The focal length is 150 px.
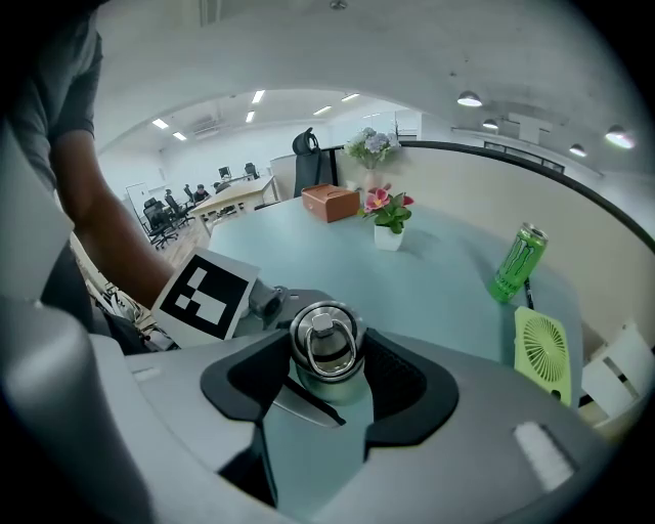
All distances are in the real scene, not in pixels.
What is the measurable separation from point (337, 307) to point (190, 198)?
17.216 feet

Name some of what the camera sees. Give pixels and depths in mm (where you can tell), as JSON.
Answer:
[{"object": "lid", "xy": [325, 343], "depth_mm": 97}, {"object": "fan", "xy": [542, 353]}]

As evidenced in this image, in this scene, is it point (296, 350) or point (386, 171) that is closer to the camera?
point (296, 350)

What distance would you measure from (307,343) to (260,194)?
1511 mm

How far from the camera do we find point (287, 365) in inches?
3.81

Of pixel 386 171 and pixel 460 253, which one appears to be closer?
pixel 460 253

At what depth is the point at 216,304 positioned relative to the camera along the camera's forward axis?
0.099 metres

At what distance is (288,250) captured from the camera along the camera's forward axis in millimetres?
423

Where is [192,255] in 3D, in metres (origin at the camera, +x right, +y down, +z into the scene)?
(-0.113, 0.000, 0.104)

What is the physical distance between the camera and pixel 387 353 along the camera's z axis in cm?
7.6

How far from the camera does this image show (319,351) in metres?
0.095

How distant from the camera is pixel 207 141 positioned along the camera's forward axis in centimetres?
350.0

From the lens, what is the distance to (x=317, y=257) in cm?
38.4

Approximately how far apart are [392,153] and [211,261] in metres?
0.754

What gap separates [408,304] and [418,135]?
17.561ft

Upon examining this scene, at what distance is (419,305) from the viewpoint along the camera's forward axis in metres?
0.241

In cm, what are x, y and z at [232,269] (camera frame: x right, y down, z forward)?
(-8.3, 1.2, 12.0)
